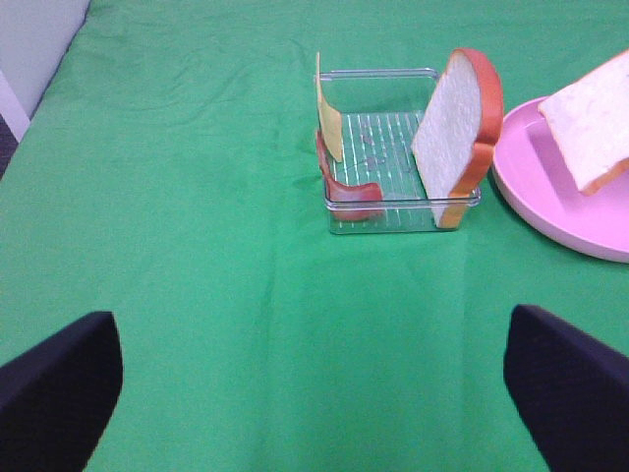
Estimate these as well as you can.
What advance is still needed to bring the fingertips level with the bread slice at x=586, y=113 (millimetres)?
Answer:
352mm.
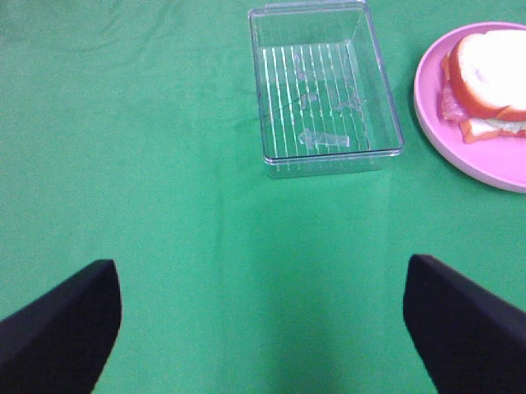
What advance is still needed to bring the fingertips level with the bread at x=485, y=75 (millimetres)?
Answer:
317mm.
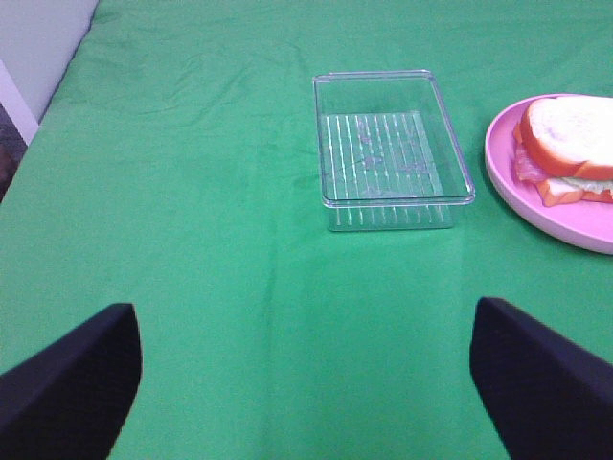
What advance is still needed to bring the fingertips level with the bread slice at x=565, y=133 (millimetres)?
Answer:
345mm.
